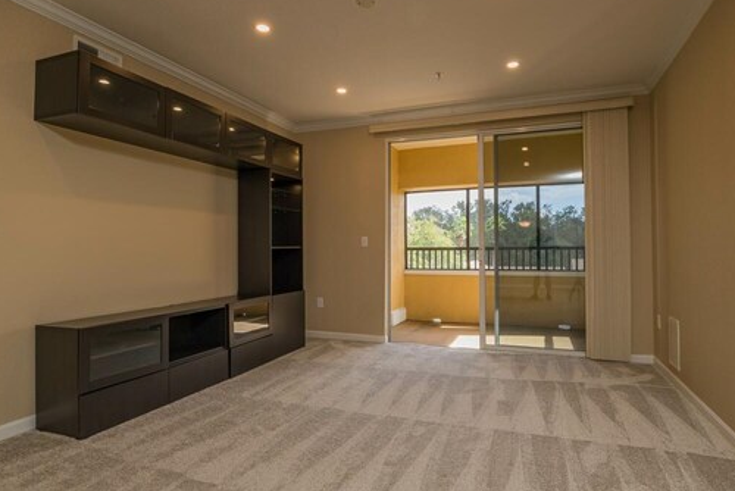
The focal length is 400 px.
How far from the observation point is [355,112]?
4.62 metres

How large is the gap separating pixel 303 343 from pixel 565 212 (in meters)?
3.15

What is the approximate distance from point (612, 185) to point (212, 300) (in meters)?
3.85

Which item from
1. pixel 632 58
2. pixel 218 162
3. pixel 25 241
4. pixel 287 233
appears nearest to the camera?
pixel 25 241

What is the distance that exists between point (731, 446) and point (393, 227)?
433 centimetres

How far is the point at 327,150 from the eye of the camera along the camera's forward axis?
198 inches

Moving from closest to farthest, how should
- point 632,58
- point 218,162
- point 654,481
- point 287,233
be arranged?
1. point 654,481
2. point 632,58
3. point 218,162
4. point 287,233

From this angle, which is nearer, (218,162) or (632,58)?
(632,58)

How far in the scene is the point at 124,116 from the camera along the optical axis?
2748mm

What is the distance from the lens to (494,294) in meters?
4.33

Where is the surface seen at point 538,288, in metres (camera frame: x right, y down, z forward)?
(1.82, 0.46, 4.16)

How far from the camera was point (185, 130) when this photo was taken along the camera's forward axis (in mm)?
3203

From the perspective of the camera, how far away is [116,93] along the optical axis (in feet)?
8.87

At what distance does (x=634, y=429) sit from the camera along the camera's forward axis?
230cm

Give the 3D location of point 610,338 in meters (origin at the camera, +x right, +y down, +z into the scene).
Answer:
(2.36, 0.90, 3.76)

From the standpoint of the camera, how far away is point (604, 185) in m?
3.78

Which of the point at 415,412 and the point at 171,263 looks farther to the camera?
the point at 171,263

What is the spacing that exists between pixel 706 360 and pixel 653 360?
132 cm

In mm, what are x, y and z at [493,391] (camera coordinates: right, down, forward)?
(975, 1126, 3050)

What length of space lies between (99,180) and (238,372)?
1846 mm

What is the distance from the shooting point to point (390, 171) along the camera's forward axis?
4811 millimetres

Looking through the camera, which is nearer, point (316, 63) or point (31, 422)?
point (31, 422)

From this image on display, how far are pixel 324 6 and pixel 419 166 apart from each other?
3.98 metres
